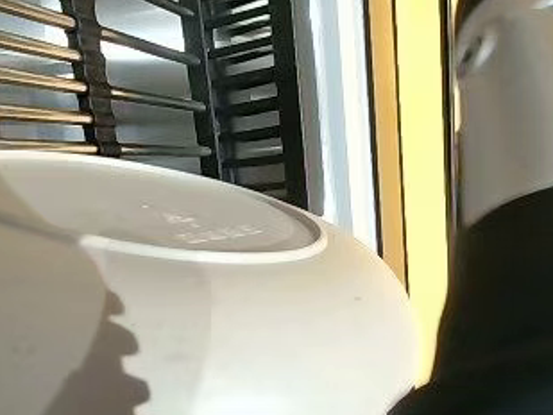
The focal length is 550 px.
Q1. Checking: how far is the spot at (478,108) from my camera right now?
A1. 7.6 cm

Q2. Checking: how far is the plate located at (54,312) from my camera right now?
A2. 10.0 cm

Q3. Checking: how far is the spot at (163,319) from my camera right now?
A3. 10.5 cm

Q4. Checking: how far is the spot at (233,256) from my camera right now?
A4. 12.8 cm

